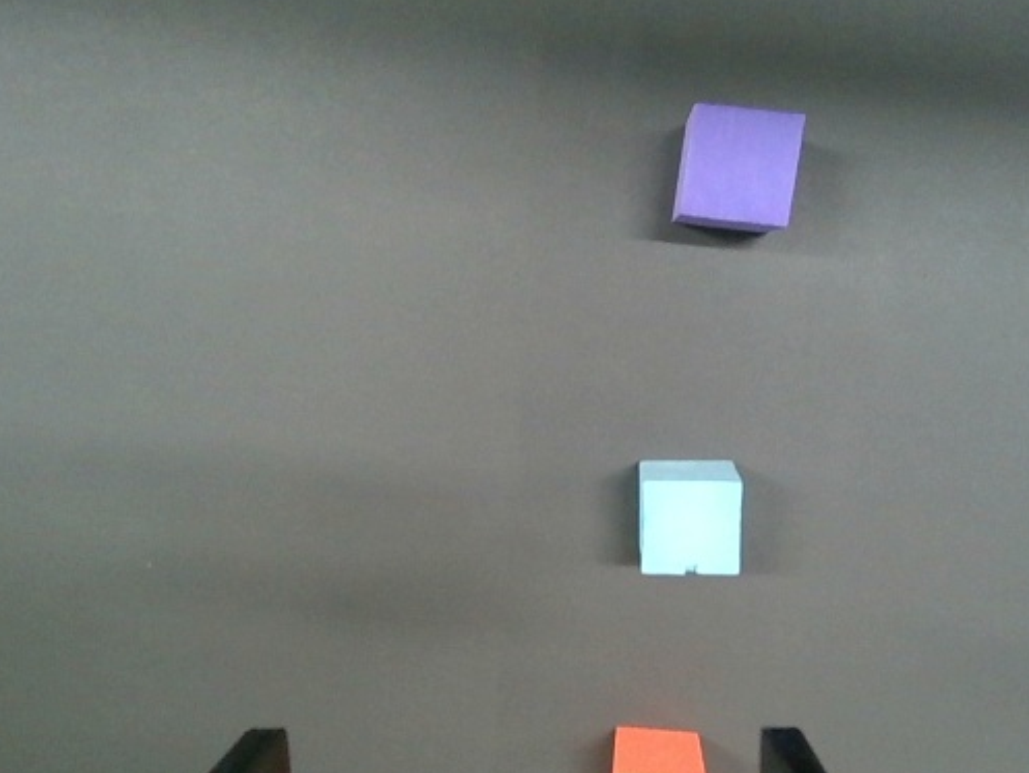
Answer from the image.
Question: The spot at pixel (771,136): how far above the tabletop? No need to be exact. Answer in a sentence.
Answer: It's 6cm up.

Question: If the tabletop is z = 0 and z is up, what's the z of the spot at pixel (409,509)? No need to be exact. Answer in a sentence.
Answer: Its height is 0cm.

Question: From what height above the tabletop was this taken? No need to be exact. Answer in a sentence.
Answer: The camera is at 54cm.

